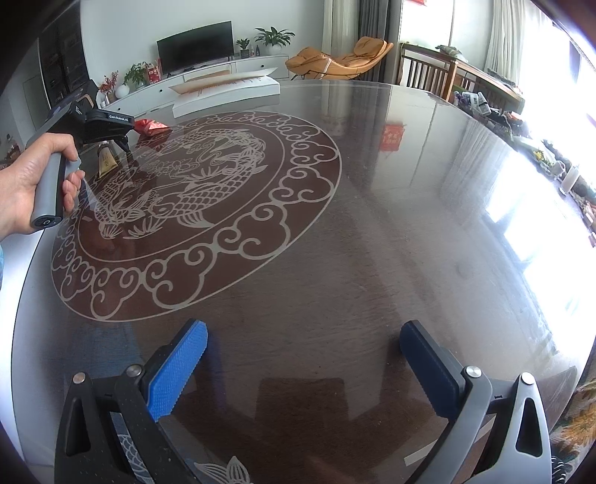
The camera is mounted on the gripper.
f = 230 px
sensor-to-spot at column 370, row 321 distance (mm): 116
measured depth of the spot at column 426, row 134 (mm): 265
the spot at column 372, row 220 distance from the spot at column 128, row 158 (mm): 335
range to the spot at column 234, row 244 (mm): 147
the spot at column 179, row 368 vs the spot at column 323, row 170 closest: spot at column 179, row 368
